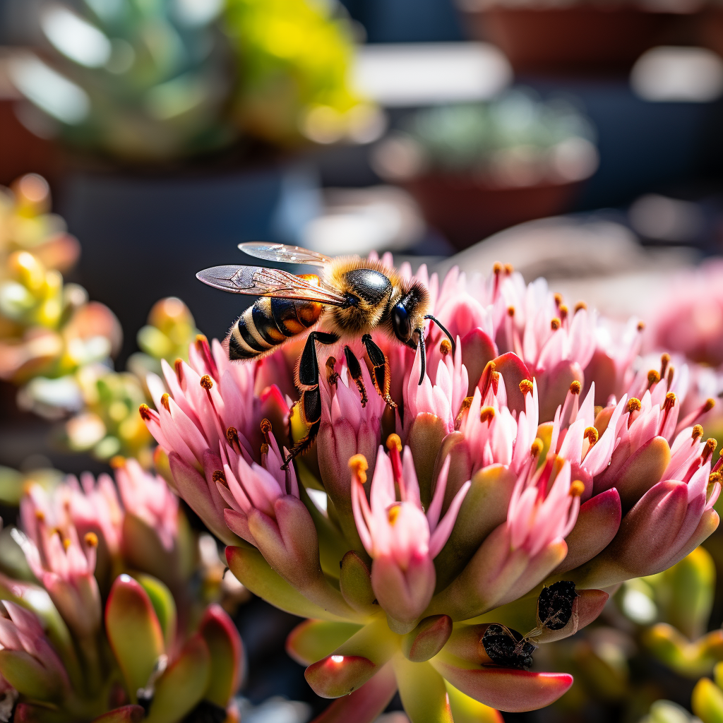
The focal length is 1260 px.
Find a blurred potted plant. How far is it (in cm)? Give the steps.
Position in the image: (491, 163)
Edges: (383, 174), (595, 148)
Apparent size = √((595 − 383)² + (174 − 148)²) = 214 px
Physical size ≈ 9.2 cm
Depth = focal length × physical size / apparent size = 1260 × 9.2 / 214 = 54.2 cm
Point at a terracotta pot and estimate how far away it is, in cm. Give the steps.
Position in the image: (572, 35)
Edges: (474, 31), (664, 37)
Apparent size = √((664 − 474)² + (37 − 31)²) = 190 px
Physical size ≈ 9.3 cm
Depth = focal length × physical size / apparent size = 1260 × 9.3 / 190 = 61.7 cm
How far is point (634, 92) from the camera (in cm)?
61.3
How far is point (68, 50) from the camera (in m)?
0.34
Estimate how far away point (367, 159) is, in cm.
58.3
